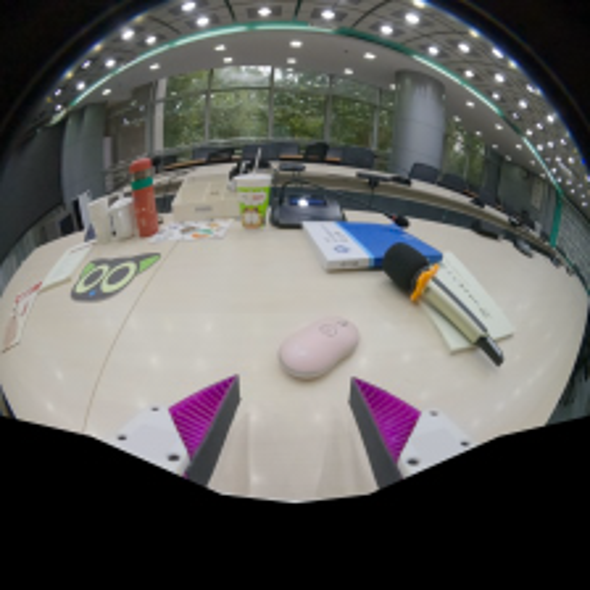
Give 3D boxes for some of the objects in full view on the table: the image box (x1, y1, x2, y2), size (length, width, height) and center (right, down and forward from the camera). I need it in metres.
- pink computer mouse: [279, 316, 358, 379], [0.097, 0.051, 0.030], [0.029, 0.061, 0.252] m

